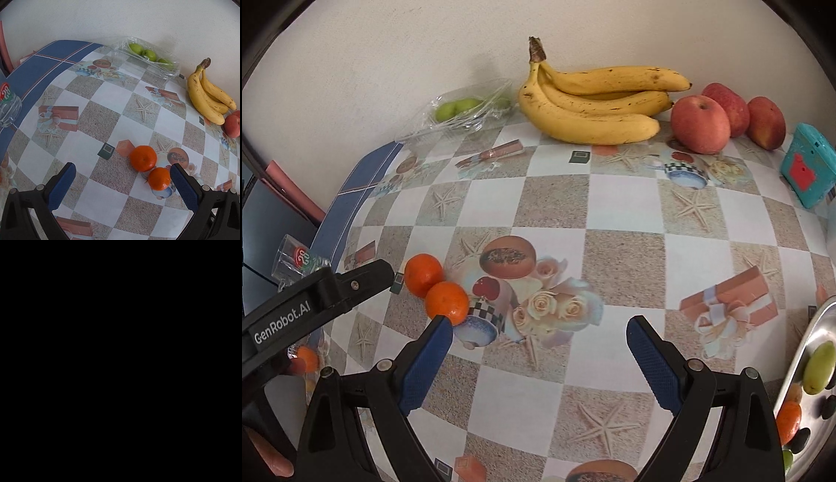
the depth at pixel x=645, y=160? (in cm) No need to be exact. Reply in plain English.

In this image, the depth of pixel x=645, y=160 is roughly 20 cm.

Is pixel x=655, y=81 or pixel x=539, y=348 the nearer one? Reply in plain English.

For pixel x=655, y=81 versus pixel x=539, y=348, closer to the camera is pixel x=539, y=348.

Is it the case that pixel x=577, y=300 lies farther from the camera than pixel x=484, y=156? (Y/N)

N

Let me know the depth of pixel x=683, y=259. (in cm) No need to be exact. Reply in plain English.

Pixel x=683, y=259 appears at a camera distance of 15 cm.

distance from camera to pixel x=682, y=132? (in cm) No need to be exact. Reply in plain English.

From the viewpoint of this photo, pixel x=682, y=132 is 18 cm away.

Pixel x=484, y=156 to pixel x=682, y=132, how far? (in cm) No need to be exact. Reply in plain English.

The distance separating pixel x=484, y=156 and pixel x=682, y=132 is roughly 24 cm.

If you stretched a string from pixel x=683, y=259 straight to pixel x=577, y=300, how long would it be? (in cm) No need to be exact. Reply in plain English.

The distance from pixel x=683, y=259 to pixel x=577, y=300 is 9 cm.

